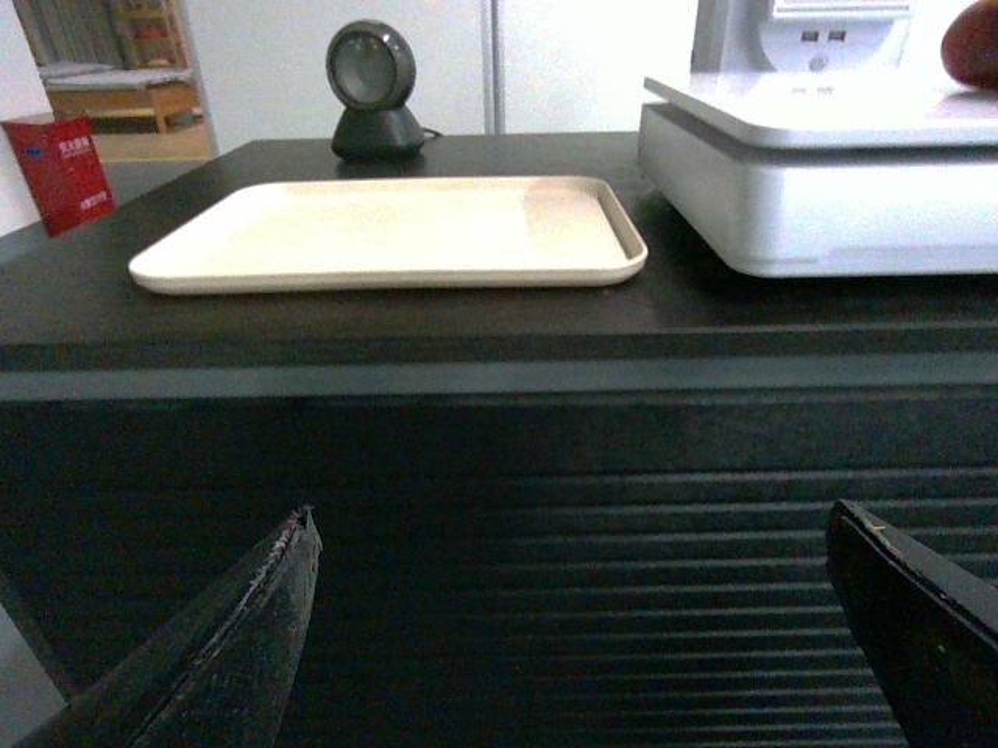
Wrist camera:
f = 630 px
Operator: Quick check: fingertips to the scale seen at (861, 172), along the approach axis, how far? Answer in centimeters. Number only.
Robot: 22.9
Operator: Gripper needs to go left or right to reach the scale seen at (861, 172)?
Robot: right
